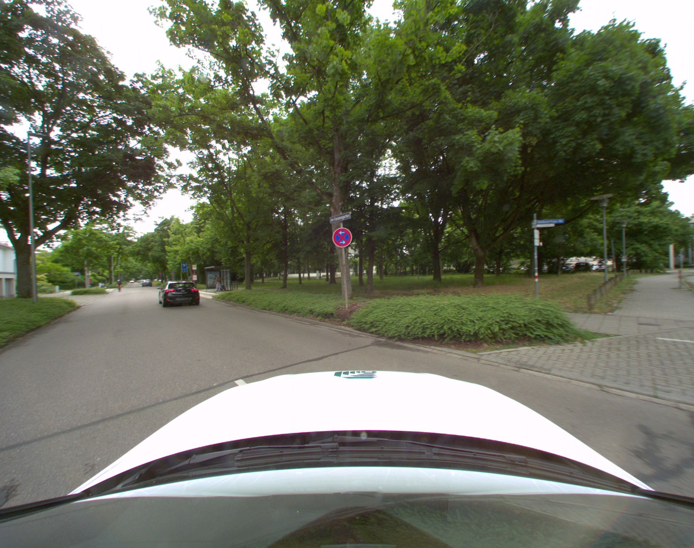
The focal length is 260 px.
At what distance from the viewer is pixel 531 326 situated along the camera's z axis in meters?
5.26

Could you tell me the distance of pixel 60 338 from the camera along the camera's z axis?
766 centimetres

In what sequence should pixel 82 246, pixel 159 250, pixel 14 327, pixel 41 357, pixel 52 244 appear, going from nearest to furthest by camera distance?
1. pixel 41 357
2. pixel 14 327
3. pixel 52 244
4. pixel 82 246
5. pixel 159 250

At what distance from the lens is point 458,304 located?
19.2 feet

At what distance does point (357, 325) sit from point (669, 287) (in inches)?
635

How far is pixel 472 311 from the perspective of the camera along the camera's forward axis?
570cm

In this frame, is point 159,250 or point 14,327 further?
point 159,250

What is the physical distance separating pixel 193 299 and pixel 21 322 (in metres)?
6.19

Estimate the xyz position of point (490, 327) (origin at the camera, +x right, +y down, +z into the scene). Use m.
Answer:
(2.83, 1.11, 5.30)

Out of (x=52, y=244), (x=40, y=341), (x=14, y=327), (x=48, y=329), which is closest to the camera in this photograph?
(x=40, y=341)

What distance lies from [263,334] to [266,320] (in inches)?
97.1

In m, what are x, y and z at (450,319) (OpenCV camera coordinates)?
(2.08, 0.99, 5.49)

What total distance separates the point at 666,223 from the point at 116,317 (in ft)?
142

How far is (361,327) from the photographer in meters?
7.04

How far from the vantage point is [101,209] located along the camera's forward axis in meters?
15.8

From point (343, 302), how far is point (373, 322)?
7.87 ft

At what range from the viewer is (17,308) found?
9.90 metres

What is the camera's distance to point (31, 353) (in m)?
5.96

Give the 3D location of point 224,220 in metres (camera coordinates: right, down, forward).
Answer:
(-7.79, -3.16, 15.90)

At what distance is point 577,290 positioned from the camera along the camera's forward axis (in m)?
12.4

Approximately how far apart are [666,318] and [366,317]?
7554mm

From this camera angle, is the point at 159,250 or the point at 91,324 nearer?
the point at 91,324

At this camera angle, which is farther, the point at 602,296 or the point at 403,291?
the point at 403,291
